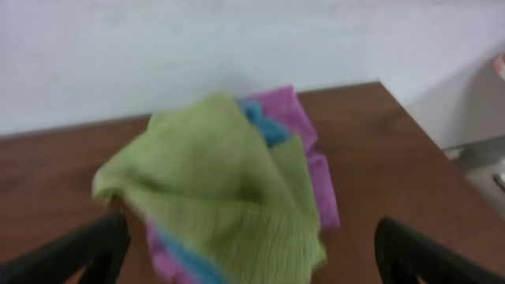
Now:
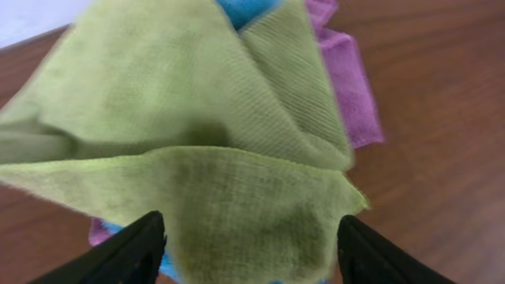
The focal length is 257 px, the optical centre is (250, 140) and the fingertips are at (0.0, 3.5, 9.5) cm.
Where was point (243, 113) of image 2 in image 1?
[270, 189]
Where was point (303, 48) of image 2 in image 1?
[299, 164]
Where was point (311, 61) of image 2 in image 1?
[302, 169]
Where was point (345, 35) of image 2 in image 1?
[322, 156]
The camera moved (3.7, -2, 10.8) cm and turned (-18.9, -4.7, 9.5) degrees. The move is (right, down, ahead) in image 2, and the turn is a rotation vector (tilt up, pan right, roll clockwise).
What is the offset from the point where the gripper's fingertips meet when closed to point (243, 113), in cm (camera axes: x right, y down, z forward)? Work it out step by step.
Match in image 1: (270, 189)
Lens distortion: small
Without the rotation = (270, 189) rotated by (18.9, 4.7, -9.5) degrees = (292, 98)
Shift in x = 292 - 243 = 49 px
Pixels from centre = 292 - 250 = 42 px
Depth = (focal length * move right - pixels from centre * move ahead) / shift = (257 * 3.7 - 42 * 10.8) / 49 = (950.9 - 453.6) / 49 = 497.3 / 49 = 10.1 cm
Right of the camera = (x - centre x) * depth / focal length = (243 - 250) * 10.1 / 257 = -0.3 cm
Down from the camera = (y - centre y) * depth / focal length = (113 - 140) * 10.1 / 257 = -1.1 cm
Offset = (right, down, depth) - fingertips = (-0.3, -1.1, 10.1) - (0.0, 3.5, 9.5) = (-0.3, -4.6, 0.6) cm
If I closed now, would that point be between the fingertips? no
